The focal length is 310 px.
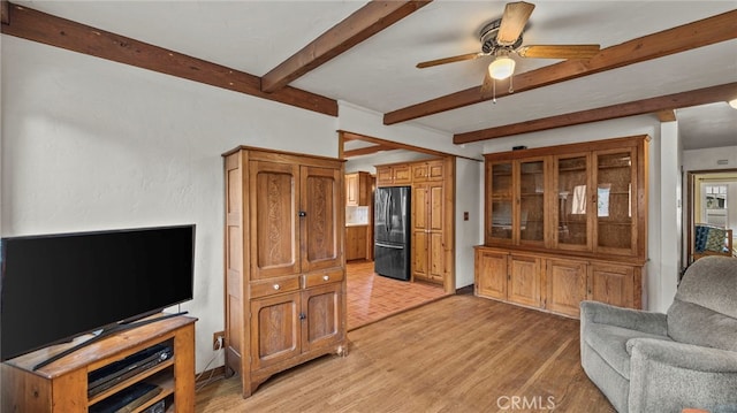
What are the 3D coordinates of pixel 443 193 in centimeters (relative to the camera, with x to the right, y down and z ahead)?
(120, -20, 498)

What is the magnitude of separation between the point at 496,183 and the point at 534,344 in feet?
8.00

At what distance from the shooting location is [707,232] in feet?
18.3

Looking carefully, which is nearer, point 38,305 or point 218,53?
point 38,305

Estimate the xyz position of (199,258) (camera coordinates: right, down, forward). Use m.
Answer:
(-1.28, 0.39, 2.38)

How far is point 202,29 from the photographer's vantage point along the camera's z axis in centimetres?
194

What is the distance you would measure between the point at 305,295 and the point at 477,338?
6.06ft

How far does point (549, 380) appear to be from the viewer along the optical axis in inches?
95.5

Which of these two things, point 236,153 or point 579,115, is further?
point 579,115

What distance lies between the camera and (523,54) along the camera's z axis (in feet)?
6.26

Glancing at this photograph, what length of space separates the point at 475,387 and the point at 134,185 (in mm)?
2801

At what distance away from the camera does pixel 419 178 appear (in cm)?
538

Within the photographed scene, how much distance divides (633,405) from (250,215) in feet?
8.57

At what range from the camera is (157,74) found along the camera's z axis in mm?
2184

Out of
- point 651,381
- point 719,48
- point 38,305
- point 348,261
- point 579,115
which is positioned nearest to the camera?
point 38,305

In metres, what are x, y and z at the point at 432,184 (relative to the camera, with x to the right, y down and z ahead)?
(1.06, -0.36, 5.19)

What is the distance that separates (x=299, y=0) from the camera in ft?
5.44

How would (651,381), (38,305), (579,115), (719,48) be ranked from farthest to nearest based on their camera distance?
(579,115)
(719,48)
(651,381)
(38,305)

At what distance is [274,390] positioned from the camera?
7.54 ft

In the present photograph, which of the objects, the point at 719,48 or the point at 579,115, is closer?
the point at 719,48

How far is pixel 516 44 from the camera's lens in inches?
77.9

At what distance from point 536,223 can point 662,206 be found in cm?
131

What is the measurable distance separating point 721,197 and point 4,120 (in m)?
11.6
